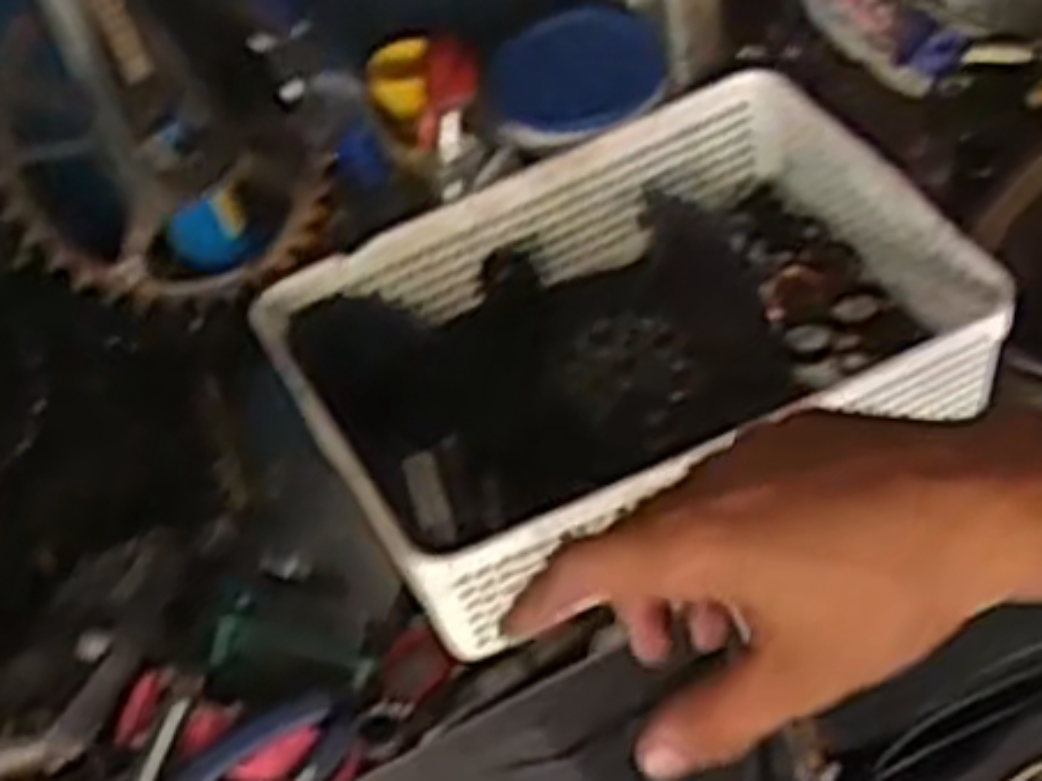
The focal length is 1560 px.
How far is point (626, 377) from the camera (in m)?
0.795
